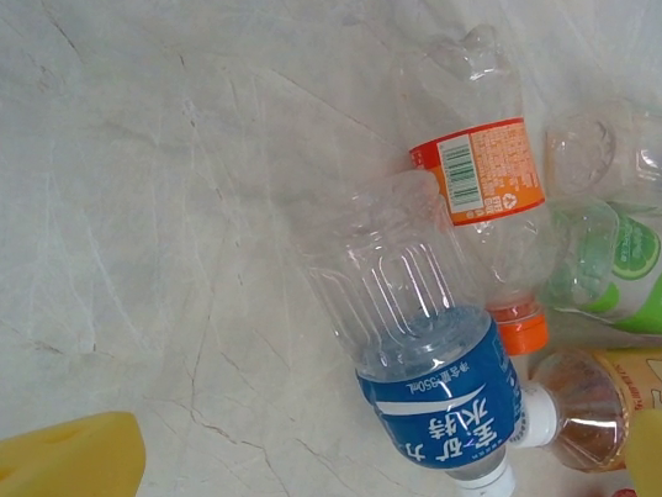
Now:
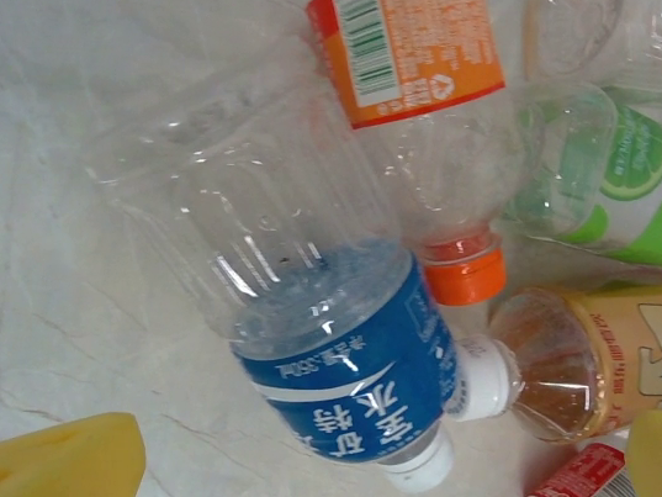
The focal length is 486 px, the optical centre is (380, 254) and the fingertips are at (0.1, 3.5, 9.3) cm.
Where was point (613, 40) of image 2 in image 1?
[610, 170]
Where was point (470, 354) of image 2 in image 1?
[526, 392]
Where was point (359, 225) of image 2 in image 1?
[459, 289]
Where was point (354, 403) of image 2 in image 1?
[459, 413]
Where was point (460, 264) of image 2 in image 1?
[516, 323]
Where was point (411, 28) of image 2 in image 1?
[490, 166]
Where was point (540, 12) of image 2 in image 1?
[555, 152]
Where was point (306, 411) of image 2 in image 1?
[423, 421]
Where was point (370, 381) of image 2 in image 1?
[470, 397]
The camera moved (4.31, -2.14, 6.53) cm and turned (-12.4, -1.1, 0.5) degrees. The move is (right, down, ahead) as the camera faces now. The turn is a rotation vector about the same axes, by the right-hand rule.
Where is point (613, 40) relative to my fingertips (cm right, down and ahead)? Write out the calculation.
Same point in image 1: (610, 170)
Lens distortion: small
Without the rotation = (610, 170) rotated by (12.4, 1.1, -0.5) degrees = (636, 52)
Parallax in x = 636 - 613 = 23 px
Pixels from centre = 636 - 380 = 256 px
Depth = (focal length · move right - pixels from centre · move ahead) / parallax = (486 · 4.31 - 256 · 6.53) / 23 = (2094.66 - 1671.68) / 23 = 422.98 / 23 = 18.4 cm
Right of the camera ≈ 8.9 cm
Down from the camera ≈ -8.2 cm
Offset = (right, down, depth) - fingertips = (8.9, -8.2, 18.4) - (0.1, 3.5, 9.3) = (8.8, -11.7, 9.1) cm
Would the fingertips close on that exact spot? no
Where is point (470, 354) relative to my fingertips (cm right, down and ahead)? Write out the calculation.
Same point in image 1: (526, 392)
Lens distortion: small
Without the rotation = (526, 392) rotated by (12.4, 1.1, -0.5) degrees = (531, 283)
Parallax in y = 283 - 354 = -71 px
Pixels from centre = 283 - 254 = 29 px
Depth = (focal length · move down - pixels from centre · move ahead) / parallax = (486 · (-2.14) - 29 · 6.53) / (-71) = (-1040.04 - 189.37) / (-71) = -1229.41 / (-71) = 17.3 cm
Right of the camera = (x - centre x) · depth / focal length = (470 - 380) · 17.3 / 486 = 3.2 cm
Down from the camera = (y - centre y) · depth / focal length = (354 - 254) · 17.3 / 486 = 3.6 cm
Offset = (right, down, depth) - fingertips = (3.2, 3.6, 17.3) - (0.1, 3.5, 9.3) = (3.1, 0.1, 8.0) cm
Would the fingertips close on that exact spot? no
